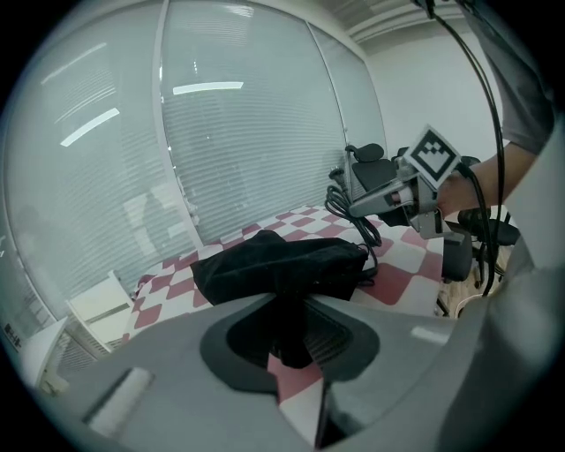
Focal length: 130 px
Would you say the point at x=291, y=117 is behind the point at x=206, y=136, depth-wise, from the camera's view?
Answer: yes
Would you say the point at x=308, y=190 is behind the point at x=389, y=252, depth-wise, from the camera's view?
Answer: yes
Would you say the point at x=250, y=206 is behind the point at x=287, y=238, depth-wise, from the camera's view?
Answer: yes
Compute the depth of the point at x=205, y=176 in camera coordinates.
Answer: 44.9 cm
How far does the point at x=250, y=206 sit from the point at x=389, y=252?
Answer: 52.7 cm
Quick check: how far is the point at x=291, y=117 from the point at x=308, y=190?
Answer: 40.3 cm
